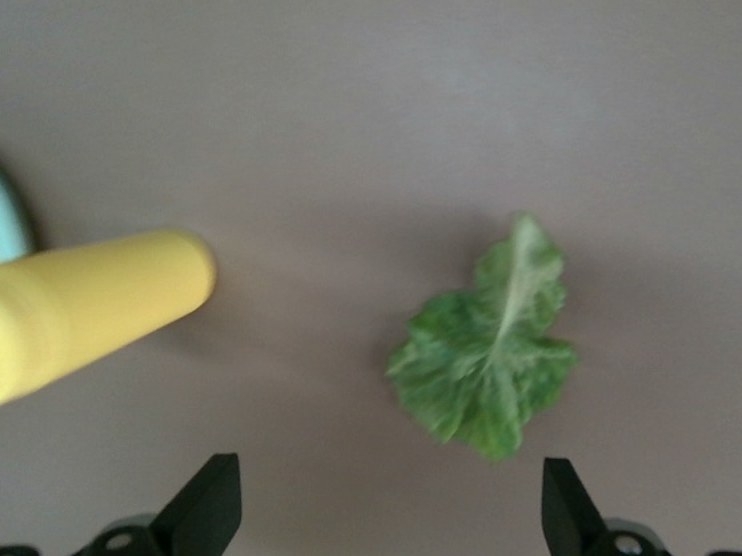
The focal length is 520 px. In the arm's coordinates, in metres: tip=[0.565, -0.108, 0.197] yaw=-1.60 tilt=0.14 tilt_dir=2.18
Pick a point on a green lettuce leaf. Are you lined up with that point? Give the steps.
Green lettuce leaf: at (477, 366)
Spot straight below the gripper: (443, 313)
Gap right in the picture ≈ 0.024 m
Gap up in the picture ≈ -0.034 m
Picture right, in the arm's axes = (cos(yaw), sin(yaw)) = (cos(-1.60), sin(-1.60)) = (-0.029, -1.000)
Picture up, in the arm's axes = (-sin(yaw), cos(yaw)) = (1.000, -0.029)
Move = gap right × picture right + gap up × picture up = 0.024 × (-0.029, -1.000) + (-0.034) × (1.000, -0.029) = (-0.035, -0.023) m
Goal = tip + move = (0.565, -0.108) + (-0.035, -0.023) = (0.530, -0.131) m
Length of the move = √((-0.035)² + (-0.023)²) = 0.042 m
Lined up (within 0.02 m)? 0.042 ≥ 0.02, so no
